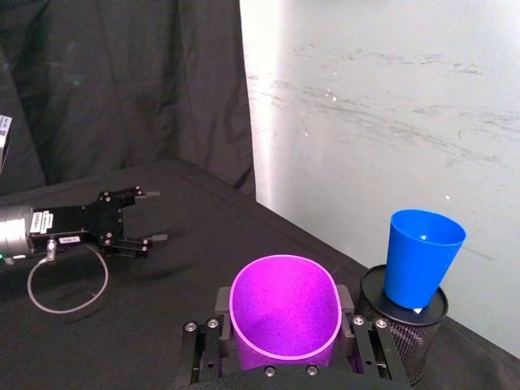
Taking its longest dimension, the blue cup at pixel (x=425, y=243) measures about 9.4 centimeters.
